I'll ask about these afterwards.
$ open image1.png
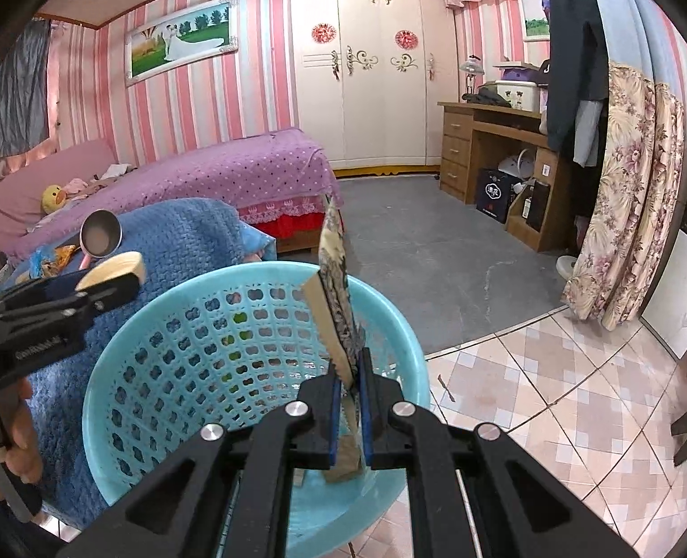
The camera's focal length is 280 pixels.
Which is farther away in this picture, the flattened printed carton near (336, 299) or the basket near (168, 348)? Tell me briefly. The basket is more distant.
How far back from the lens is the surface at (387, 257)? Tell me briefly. Estimated at 4.1ft.
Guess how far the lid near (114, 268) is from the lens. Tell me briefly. The lid near (114, 268) sits about 0.5ft away.
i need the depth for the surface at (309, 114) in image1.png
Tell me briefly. The camera is 6.7ft from the surface at (309, 114) in image1.png.
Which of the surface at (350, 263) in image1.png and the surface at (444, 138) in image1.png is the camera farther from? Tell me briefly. The surface at (444, 138) in image1.png is further away.
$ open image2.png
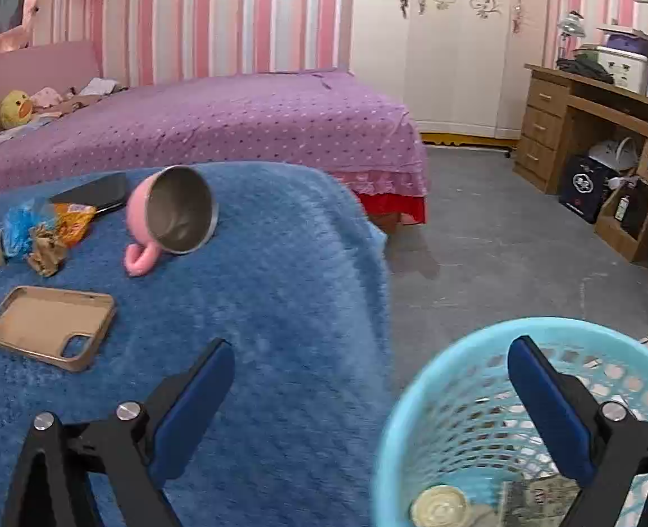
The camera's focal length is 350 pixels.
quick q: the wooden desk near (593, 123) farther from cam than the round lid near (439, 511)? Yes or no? Yes
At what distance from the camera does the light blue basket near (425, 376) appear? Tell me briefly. Maybe 0.6ft.
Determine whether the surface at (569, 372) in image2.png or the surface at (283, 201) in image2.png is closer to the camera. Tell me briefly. Looks like the surface at (569, 372) in image2.png.
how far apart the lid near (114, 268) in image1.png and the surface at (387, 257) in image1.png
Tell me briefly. It's about 3.8ft.
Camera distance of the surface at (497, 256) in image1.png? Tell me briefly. 3.9ft from the camera.
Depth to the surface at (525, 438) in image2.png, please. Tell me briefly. 0.9ft from the camera.
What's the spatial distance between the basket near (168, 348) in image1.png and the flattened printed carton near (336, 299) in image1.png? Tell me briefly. About 0.7ft, straight-line.
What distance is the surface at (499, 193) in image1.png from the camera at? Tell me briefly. It's roughly 4.9ft from the lens.
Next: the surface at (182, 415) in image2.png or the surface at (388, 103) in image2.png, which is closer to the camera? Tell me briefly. I'd say the surface at (182, 415) in image2.png.
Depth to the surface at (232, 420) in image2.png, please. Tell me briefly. Depth: 0.6ft.
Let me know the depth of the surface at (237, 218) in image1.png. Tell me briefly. Looks like 1.7ft.
